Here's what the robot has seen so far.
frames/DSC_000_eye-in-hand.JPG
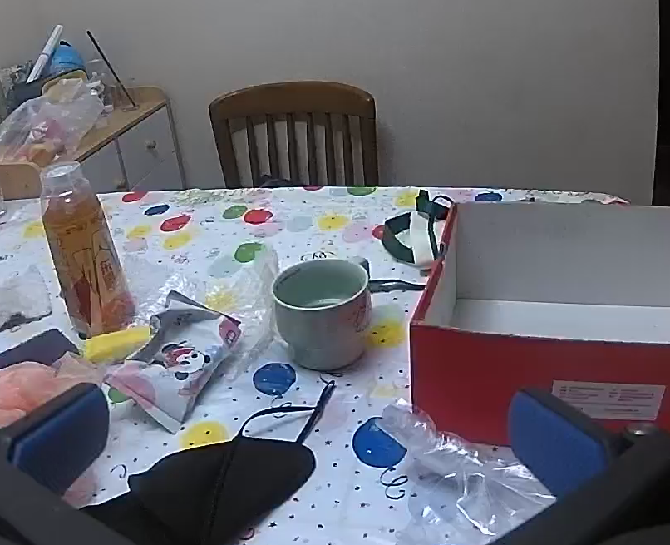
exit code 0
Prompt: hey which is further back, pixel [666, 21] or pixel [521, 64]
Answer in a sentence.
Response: Pixel [666, 21] is further.

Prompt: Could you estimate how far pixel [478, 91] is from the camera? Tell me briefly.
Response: Maybe 1.39 m.

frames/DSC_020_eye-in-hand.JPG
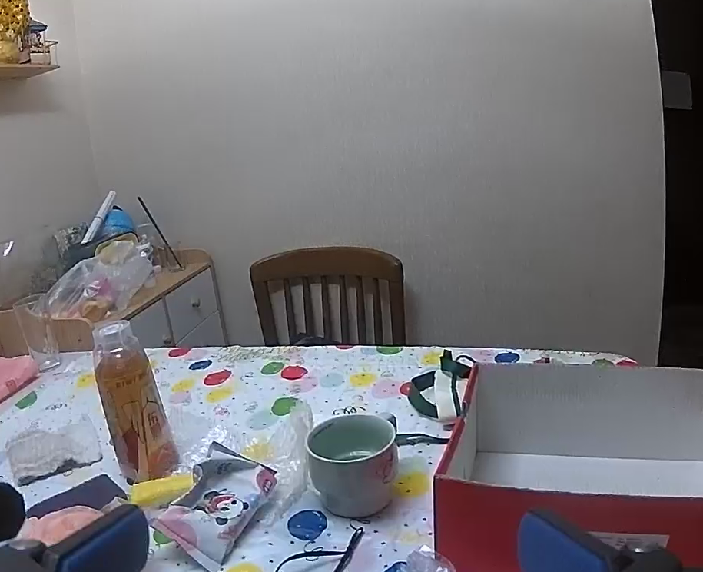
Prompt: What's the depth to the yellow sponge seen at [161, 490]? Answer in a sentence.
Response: It's 0.53 m away.

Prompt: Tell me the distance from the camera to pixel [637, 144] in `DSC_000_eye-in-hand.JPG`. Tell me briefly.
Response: Depth: 1.37 m.

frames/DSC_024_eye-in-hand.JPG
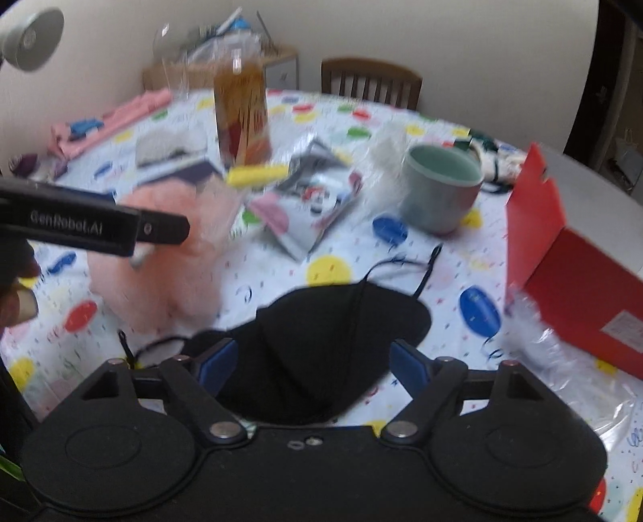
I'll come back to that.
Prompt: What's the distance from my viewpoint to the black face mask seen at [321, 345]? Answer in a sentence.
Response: The depth is 0.20 m.

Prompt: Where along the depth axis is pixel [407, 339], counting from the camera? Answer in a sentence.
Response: It's roughly 0.21 m from the lens.

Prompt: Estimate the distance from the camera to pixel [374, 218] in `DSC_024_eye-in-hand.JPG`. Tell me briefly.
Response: About 0.30 m from the camera.

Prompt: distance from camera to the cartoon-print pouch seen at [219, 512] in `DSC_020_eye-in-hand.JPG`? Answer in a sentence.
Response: It's 0.48 m away.

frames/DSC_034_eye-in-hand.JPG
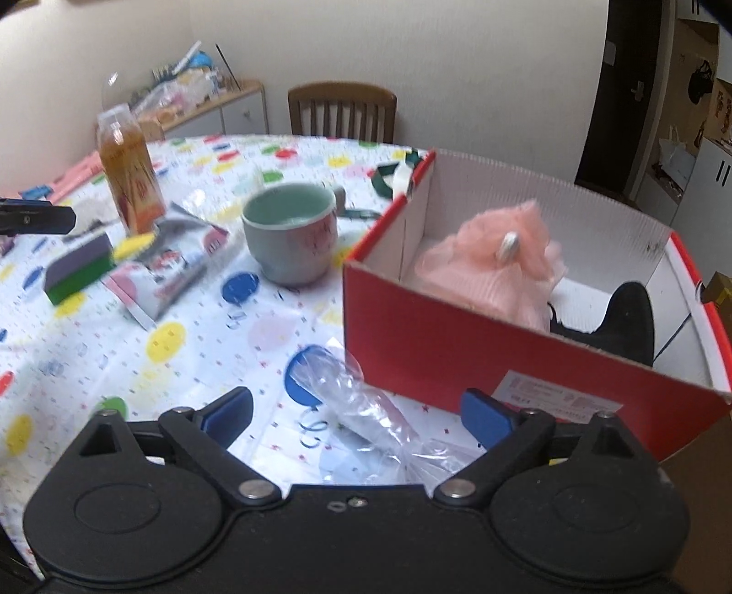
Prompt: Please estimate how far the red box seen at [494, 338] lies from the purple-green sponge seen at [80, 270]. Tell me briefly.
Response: Looks like 0.42 m.

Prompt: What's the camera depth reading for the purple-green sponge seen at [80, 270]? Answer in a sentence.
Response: That's 0.30 m.

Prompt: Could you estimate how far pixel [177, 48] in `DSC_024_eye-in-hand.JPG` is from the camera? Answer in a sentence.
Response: Pixel [177, 48] in `DSC_024_eye-in-hand.JPG` sits about 0.74 m away.

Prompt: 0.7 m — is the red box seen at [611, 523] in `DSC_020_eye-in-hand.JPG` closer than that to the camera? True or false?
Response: True.

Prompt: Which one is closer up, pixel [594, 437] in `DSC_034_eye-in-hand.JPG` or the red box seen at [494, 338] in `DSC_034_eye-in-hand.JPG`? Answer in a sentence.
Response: Pretty sure it's pixel [594, 437] in `DSC_034_eye-in-hand.JPG`.

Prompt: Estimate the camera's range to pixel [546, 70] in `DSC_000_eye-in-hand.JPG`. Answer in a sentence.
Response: The camera is 1.33 m from pixel [546, 70] in `DSC_000_eye-in-hand.JPG`.

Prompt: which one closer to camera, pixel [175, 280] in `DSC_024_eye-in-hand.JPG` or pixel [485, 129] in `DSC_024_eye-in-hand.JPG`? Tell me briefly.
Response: Pixel [175, 280] in `DSC_024_eye-in-hand.JPG`, I think.

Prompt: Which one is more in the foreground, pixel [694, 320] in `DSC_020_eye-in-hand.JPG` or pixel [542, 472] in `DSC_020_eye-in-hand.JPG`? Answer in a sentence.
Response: It looks like pixel [542, 472] in `DSC_020_eye-in-hand.JPG` is nearer.

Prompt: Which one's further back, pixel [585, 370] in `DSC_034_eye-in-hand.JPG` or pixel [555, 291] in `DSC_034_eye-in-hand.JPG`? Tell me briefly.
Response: Pixel [555, 291] in `DSC_034_eye-in-hand.JPG`, I'd say.

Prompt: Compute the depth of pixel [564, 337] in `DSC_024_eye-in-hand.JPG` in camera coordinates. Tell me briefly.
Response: About 0.20 m from the camera.

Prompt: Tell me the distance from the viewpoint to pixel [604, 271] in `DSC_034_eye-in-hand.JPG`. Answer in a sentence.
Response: The camera is 0.29 m from pixel [604, 271] in `DSC_034_eye-in-hand.JPG`.

